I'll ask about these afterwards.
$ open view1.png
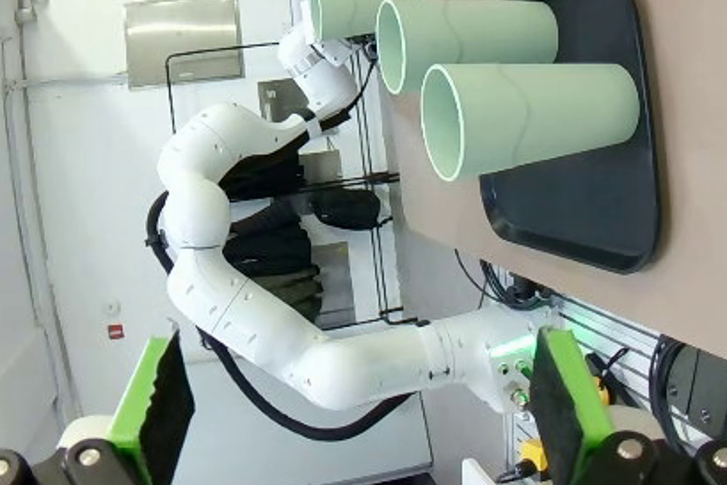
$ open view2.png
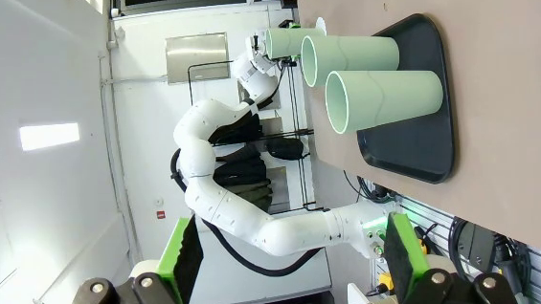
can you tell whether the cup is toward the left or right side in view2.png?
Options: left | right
right
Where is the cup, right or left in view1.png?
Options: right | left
right
